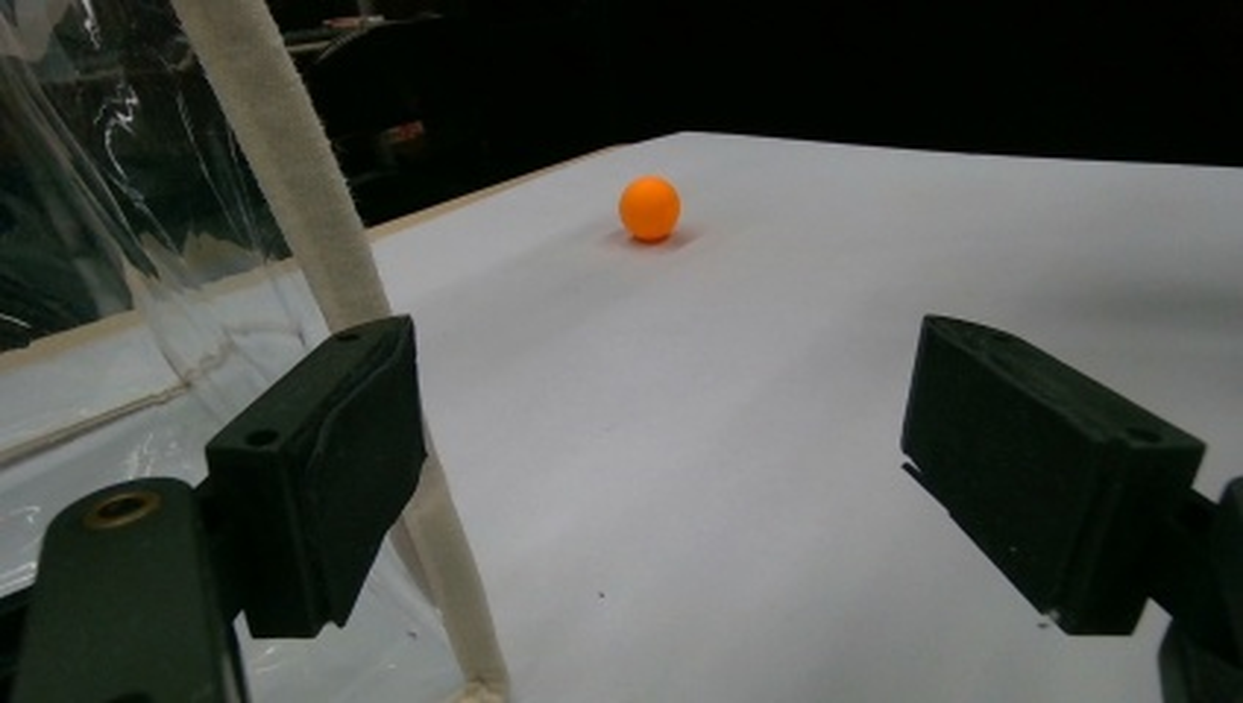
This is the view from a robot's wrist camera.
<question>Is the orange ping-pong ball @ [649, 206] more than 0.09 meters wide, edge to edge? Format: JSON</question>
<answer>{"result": false}</answer>
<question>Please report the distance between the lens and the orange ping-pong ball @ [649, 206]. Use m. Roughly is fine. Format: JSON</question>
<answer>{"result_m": 0.40}</answer>
